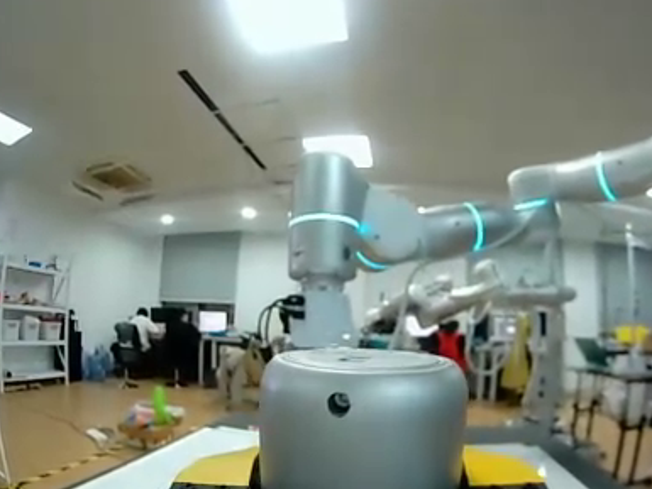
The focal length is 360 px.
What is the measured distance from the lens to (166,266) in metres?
5.328

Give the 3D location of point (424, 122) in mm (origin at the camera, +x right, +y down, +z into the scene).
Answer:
(791, -1046, 2823)

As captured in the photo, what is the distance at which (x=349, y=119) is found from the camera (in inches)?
113.32

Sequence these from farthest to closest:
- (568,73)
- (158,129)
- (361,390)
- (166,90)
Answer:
1. (158,129)
2. (166,90)
3. (568,73)
4. (361,390)

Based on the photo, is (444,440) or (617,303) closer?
(444,440)

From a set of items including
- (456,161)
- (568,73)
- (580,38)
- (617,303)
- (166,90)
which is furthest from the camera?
(617,303)

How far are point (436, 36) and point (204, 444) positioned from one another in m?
2.276

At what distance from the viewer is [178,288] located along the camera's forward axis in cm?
519.3

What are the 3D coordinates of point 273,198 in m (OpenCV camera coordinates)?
(-0.679, -0.597, 4.594)

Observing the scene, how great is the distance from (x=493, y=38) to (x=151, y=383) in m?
5.335

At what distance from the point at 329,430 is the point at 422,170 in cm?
381.9

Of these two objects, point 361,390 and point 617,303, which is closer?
point 361,390

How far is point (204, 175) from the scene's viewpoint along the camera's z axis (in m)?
3.949

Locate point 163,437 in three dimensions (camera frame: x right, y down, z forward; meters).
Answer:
(-1.231, 1.337, 2.147)

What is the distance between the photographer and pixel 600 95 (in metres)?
1.926

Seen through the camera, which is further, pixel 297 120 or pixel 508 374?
pixel 508 374

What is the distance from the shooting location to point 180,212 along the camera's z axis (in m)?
4.946

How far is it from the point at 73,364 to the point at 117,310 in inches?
44.07

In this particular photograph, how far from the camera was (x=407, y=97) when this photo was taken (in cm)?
252.1

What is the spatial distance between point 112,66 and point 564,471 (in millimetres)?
3002

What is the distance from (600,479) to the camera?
0.290m

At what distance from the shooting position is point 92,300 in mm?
4370

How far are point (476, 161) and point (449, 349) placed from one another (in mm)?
2250
